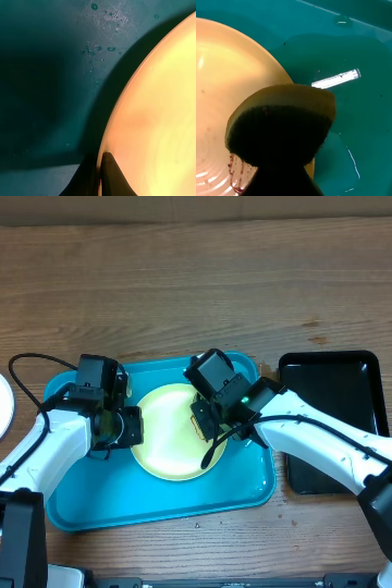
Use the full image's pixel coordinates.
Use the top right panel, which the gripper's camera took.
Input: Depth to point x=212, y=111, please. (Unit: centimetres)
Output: 13.5 cm
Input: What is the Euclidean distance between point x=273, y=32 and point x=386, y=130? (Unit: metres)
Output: 0.115 m
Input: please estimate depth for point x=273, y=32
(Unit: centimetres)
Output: 13.7 cm
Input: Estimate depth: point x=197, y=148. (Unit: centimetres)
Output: 13.5 cm
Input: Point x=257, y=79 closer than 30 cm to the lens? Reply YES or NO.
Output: YES
